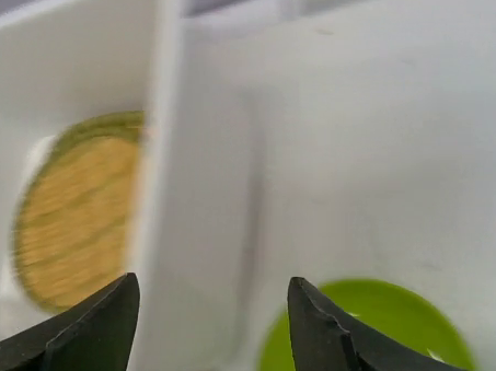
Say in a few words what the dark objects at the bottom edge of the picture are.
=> The gripper's two black fingers
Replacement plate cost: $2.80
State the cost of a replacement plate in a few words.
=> $2.80
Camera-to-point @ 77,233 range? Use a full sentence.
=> The point @ 77,233 appears at a camera distance of 15.5 in.
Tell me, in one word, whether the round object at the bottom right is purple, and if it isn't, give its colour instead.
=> Green
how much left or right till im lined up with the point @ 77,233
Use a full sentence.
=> The off-center distance of the point @ 77,233 from the gripper centerline is 5.3 in to the left.
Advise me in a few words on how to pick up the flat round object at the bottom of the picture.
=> Grip it by its rim
